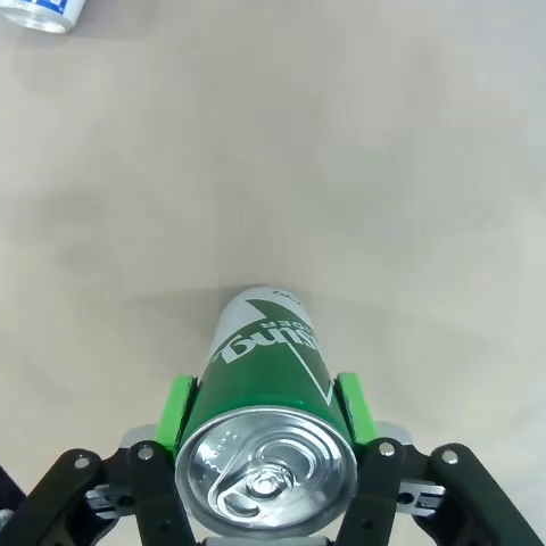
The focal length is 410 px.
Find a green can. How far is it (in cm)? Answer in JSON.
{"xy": [265, 461], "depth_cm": 10.5}
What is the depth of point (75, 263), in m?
0.23
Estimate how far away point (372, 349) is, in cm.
23.4
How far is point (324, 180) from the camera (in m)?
0.21
